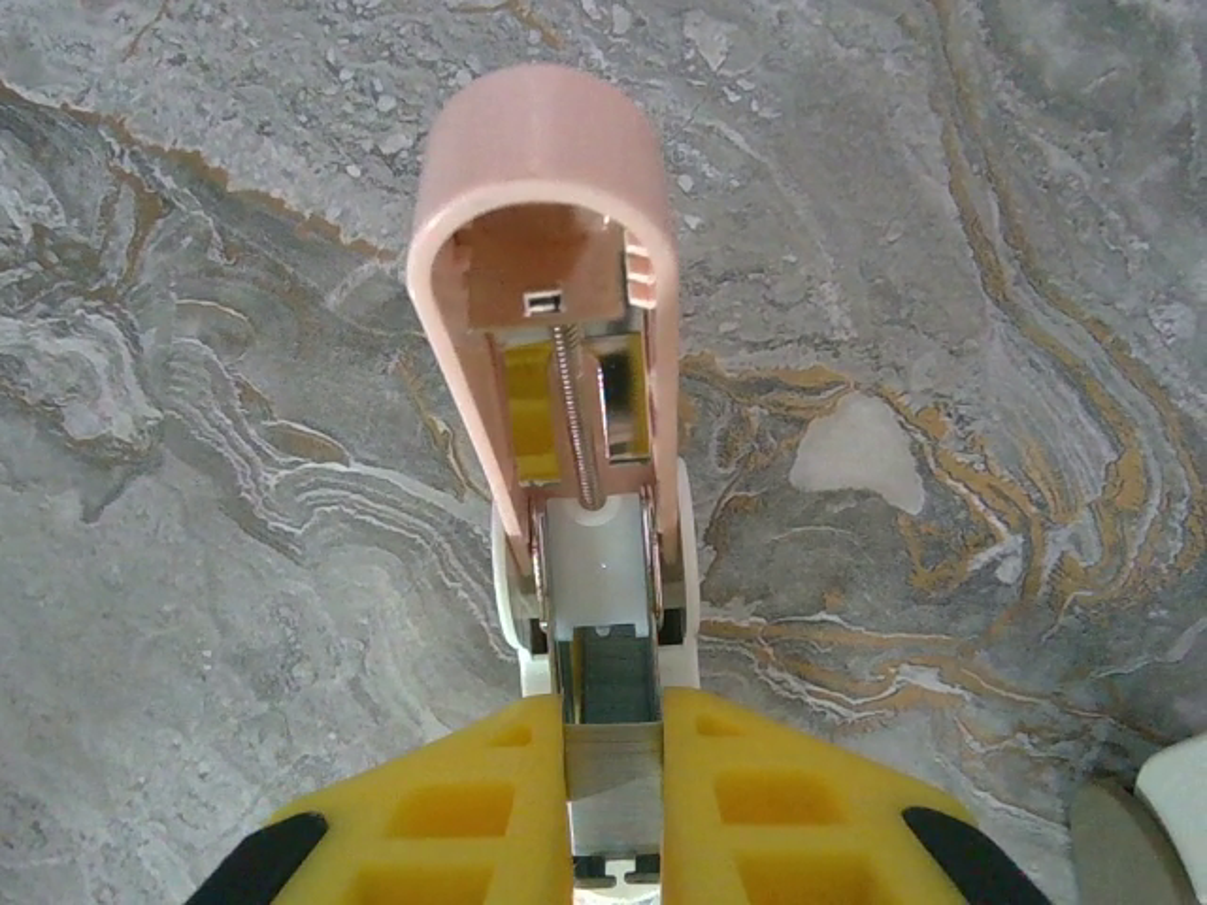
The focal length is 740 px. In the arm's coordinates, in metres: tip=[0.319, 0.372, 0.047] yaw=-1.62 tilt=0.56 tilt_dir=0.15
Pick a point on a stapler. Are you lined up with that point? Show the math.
Stapler: at (566, 434)
Spot straight below the gripper: (614, 732)
Offset right in the image ≈ -0.003 m
Offset up in the image ≈ 0.037 m
Image right, in the arm's axes = (cos(yaw), sin(yaw)) = (cos(-1.62), sin(-1.62)) = (-0.049, -0.999)
Image up, in the arm's axes = (-sin(yaw), cos(yaw)) = (0.999, -0.049)
Move = offset right · image right + offset up · image up = -0.003 · (-0.049, -0.999) + 0.037 · (0.999, -0.049) = (0.037, 0.001) m
New position = tip + move = (0.319, 0.372) + (0.037, 0.001) = (0.356, 0.373) m
Length of the move = √(0.037² + 0.001²) = 0.037 m
Lined up (within 0.02 m)? 0.037 ≥ 0.02, so no
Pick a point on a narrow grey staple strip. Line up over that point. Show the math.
Narrow grey staple strip: at (613, 664)
Spot straight below the gripper: (614, 732)
Offset right in the image ≈ 0.000 m
Offset up in the image ≈ 0.008 m
Image right, in the arm's axes = (cos(yaw), sin(yaw)) = (cos(-1.62), sin(-1.62)) = (-0.049, -0.999)
Image up, in the arm's axes = (-sin(yaw), cos(yaw)) = (0.999, -0.049)
Move = offset right · image right + offset up · image up = 0.000 · (-0.049, -0.999) + 0.008 · (0.999, -0.049) = (0.008, 0.000) m
New position = tip + move = (0.319, 0.372) + (0.008, 0.000) = (0.327, 0.372) m
Length of the move = √(0.008² + 0.000²) = 0.008 m
Lined up to begin with (within 0.02 m)? 0.008 < 0.02, so yes
